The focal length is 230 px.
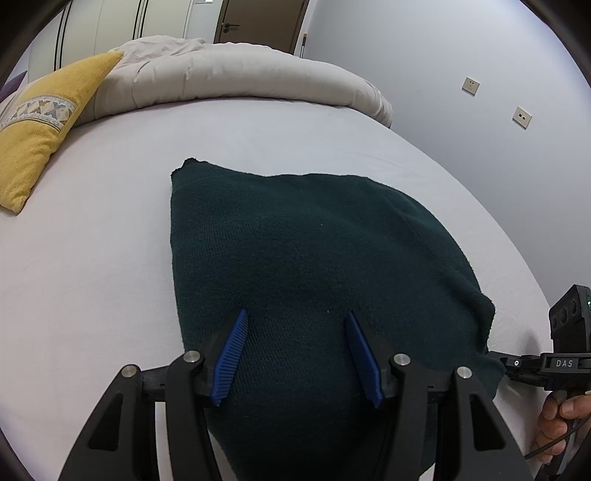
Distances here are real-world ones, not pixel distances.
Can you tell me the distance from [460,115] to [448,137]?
150 mm

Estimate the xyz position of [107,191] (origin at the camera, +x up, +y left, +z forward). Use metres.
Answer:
(0.074, 0.218, 0.189)

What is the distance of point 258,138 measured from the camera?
1.033 ft

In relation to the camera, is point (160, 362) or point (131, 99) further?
point (131, 99)

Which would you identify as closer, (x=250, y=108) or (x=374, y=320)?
(x=374, y=320)

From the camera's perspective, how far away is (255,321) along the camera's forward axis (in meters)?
0.12

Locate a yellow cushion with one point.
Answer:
(41, 122)

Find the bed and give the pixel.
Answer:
[92,259]

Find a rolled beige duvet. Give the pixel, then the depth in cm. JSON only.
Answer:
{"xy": [236, 74], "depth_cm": 39.8}

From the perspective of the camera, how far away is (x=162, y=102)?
387 mm

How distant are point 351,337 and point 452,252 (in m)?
0.14

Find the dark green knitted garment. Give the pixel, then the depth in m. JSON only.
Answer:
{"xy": [314, 252], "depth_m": 0.147}

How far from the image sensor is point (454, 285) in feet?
0.52

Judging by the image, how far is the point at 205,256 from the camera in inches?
5.63

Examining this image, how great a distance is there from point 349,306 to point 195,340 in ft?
0.30

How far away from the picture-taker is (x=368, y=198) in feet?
0.68

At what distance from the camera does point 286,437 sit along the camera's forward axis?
86 mm

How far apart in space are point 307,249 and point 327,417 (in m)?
0.10

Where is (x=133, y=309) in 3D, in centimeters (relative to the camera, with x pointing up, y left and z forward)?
(-3.8, 11.4, 12.7)

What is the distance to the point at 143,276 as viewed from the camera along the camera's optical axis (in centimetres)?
14.4

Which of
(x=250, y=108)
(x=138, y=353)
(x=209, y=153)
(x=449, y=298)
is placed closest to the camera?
(x=138, y=353)
